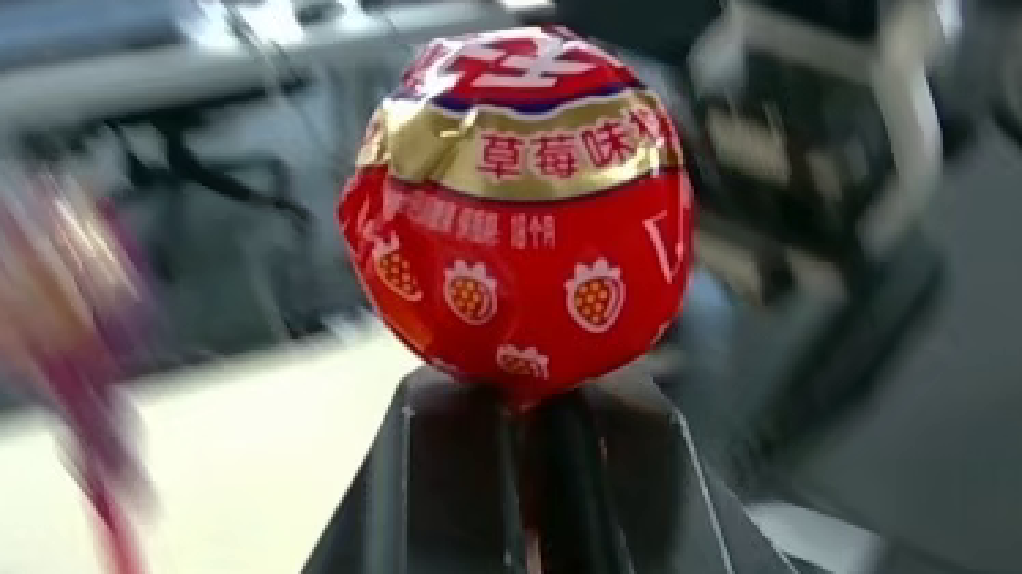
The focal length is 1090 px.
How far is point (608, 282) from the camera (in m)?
0.08
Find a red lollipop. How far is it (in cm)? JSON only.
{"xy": [515, 217], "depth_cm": 8.0}
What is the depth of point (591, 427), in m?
0.08
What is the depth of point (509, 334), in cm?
8.2
